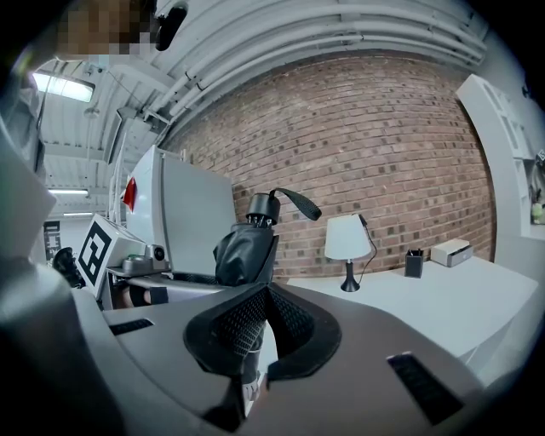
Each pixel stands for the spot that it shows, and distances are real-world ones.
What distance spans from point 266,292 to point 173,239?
0.508 metres

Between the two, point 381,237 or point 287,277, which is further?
point 287,277

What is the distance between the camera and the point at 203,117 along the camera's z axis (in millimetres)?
1117

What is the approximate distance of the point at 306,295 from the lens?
3.52 inches

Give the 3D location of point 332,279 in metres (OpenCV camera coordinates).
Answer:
(0.362, 0.369, 0.677)

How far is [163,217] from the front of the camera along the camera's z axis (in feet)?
1.353

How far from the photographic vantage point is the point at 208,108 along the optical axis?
3.582 ft

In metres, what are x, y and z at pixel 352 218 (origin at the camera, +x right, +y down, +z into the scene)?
(0.349, 0.005, 0.497)

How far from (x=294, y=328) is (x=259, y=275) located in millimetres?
55

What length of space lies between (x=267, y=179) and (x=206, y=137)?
849 millimetres

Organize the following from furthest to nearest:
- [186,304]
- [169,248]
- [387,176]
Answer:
1. [387,176]
2. [169,248]
3. [186,304]

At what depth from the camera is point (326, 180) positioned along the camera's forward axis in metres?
0.713

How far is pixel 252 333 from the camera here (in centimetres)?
8.1

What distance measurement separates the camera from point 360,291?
48.6 cm

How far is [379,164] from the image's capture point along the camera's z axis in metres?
0.590

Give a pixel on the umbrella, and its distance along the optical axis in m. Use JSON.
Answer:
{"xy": [245, 245], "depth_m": 0.115}

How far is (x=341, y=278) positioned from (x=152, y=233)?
0.942 m

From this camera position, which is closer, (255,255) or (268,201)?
(255,255)
